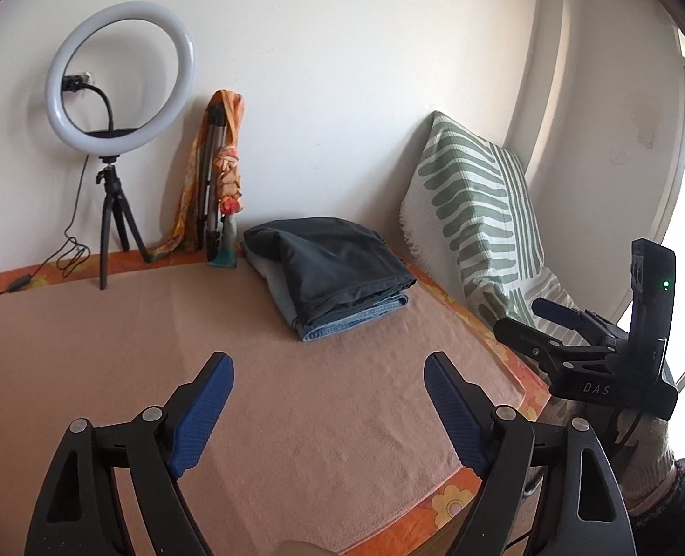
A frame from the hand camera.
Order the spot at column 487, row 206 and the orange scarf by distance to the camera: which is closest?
the orange scarf
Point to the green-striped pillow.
column 474, row 210
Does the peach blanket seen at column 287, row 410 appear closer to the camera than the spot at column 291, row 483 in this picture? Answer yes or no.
no
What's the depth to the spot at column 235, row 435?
253 millimeters
